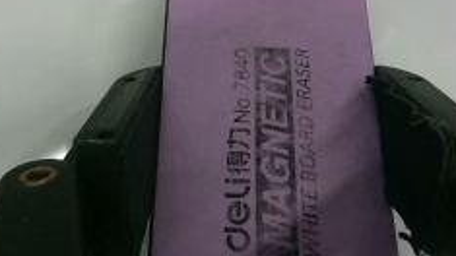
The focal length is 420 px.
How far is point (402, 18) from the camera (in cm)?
14.0
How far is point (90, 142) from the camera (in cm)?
6.6
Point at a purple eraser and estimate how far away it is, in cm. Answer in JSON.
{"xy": [274, 247], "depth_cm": 7.8}
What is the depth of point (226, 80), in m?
0.090
